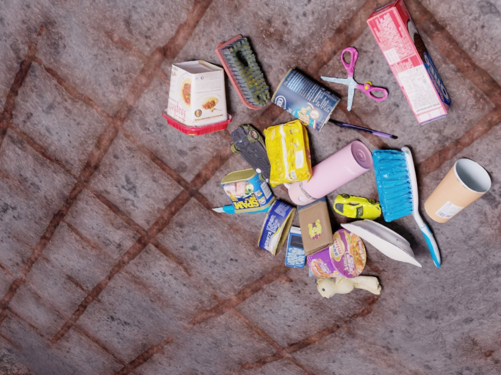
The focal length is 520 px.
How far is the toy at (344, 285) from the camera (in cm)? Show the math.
Opposite edges: (317, 289), (380, 285)
Physical span parallel to the image plane ≈ 15.2 cm
Span in the image = √((380 - 317)² + (289 - 285)²) = 63 px
Depth = focal length · physical span / span in the image = 520 · 15.2 / 63 = 125.5 cm
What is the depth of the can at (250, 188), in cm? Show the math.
Opposite edges: (239, 170), (258, 211)
Physical span parallel to the image plane ≈ 10.3 cm
Span in the image = √((258 - 239)² + (211 - 170)²) = 45 px
Depth = focal length · physical span / span in the image = 520 · 10.3 / 45 = 119.0 cm
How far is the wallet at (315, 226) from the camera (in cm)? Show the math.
Opposite edges: (311, 203), (320, 251)
Physical span parallel to the image plane ≈ 10.7 cm
Span in the image = √((320 - 311)² + (251 - 203)²) = 49 px
Depth = focal length · physical span / span in the image = 520 · 10.7 / 49 = 113.6 cm
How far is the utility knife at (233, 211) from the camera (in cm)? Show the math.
Opposite edges: (212, 209), (269, 209)
Physical span parallel to the image plane ≈ 13.7 cm
Span in the image = 269 - 212 = 57 px
Depth = focal length · physical span / span in the image = 520 · 13.7 / 57 = 125.0 cm
